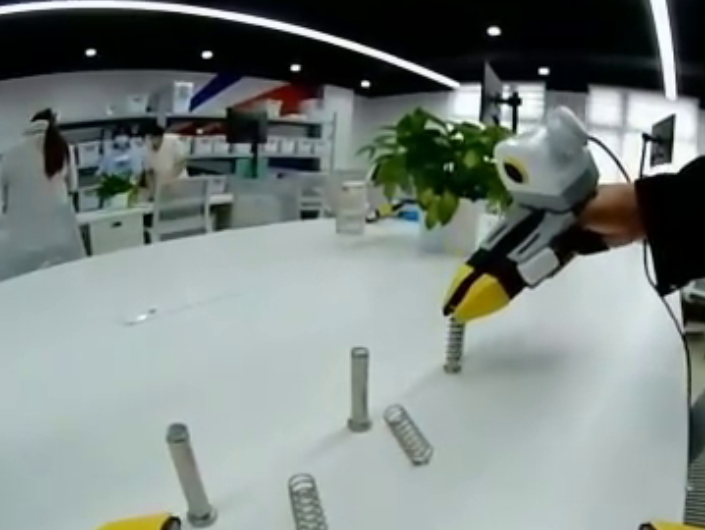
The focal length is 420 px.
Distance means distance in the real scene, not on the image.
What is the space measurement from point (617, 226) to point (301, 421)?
0.313 meters

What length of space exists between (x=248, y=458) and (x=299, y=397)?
0.082m

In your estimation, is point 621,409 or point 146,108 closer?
point 621,409

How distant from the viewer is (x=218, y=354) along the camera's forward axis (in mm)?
391

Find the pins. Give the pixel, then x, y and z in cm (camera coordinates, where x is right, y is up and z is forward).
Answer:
(187, 474), at (-8.4, -9.6, 17.2)

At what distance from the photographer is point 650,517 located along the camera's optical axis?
0.521ft

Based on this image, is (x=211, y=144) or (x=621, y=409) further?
(x=211, y=144)

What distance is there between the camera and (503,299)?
0.320 metres

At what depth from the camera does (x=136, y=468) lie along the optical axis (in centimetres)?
21.9

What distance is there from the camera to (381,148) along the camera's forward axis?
912 mm

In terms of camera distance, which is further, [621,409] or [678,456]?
[621,409]

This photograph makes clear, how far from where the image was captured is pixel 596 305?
572 millimetres

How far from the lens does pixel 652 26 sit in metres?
3.032

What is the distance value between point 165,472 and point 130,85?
6.046 m

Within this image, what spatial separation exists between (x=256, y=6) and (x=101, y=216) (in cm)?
296.3

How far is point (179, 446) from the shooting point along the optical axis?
0.551 feet

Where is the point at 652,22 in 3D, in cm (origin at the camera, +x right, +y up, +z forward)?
(285.3, 271.8, 292.7)

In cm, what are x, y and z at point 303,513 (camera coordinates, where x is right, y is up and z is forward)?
(-3.0, -12.7, 18.9)
